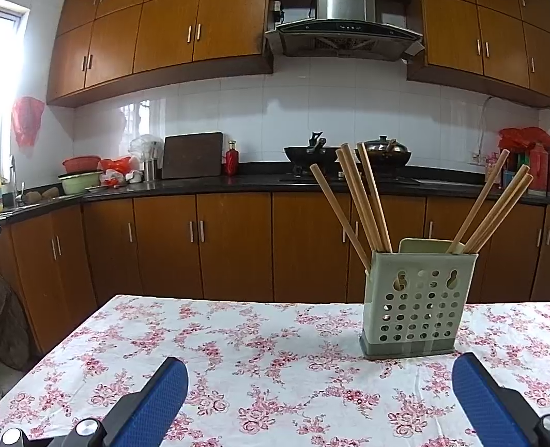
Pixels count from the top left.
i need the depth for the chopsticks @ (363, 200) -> roughly 30.3 cm
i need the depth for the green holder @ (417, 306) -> roughly 33.5 cm
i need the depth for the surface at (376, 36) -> roughly 141.7 cm
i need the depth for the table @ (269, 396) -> roughly 29.4 cm
